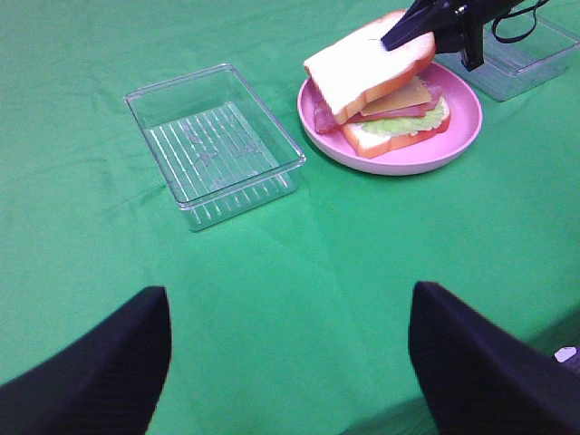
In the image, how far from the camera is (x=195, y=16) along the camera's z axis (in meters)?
0.717

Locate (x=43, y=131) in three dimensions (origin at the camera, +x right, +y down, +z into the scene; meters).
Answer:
(-0.293, -0.079, 0.539)

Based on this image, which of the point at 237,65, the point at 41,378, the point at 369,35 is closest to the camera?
the point at 41,378

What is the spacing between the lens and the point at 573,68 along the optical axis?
617 millimetres

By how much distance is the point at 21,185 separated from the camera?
1.582ft

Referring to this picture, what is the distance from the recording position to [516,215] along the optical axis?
454 mm

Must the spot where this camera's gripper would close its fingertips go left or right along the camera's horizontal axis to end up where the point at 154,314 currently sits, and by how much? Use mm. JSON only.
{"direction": "left", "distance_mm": 31}

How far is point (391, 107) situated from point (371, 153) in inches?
2.22

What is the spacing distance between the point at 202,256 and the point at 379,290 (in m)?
0.166

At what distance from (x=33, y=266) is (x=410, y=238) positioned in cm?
35.5

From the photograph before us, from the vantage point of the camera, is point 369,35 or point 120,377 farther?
point 369,35

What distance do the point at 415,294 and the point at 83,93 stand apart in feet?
1.907

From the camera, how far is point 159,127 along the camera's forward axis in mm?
542

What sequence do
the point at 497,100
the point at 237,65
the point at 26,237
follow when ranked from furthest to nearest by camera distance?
the point at 237,65 → the point at 497,100 → the point at 26,237

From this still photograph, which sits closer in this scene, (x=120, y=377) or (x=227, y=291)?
(x=120, y=377)

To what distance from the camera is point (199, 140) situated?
52.7 cm

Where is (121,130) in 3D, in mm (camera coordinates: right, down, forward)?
(-200, -81, 540)

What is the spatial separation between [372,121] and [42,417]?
47.6cm

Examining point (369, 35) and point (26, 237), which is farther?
point (369, 35)

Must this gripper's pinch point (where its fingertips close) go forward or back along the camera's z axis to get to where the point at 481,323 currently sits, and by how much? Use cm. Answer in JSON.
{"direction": "back", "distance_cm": 2.5}

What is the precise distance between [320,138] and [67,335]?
0.304 metres

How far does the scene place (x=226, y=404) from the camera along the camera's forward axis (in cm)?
33.8

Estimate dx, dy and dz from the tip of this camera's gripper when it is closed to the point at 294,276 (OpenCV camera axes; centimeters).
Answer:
(0.5, 4.1, 28.7)

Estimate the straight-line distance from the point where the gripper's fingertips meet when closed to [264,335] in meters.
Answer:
0.265

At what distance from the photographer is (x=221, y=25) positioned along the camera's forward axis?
700 mm

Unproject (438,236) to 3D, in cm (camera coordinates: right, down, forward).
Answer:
(14.6, 3.7, 43.6)

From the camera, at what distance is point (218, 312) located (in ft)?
1.266
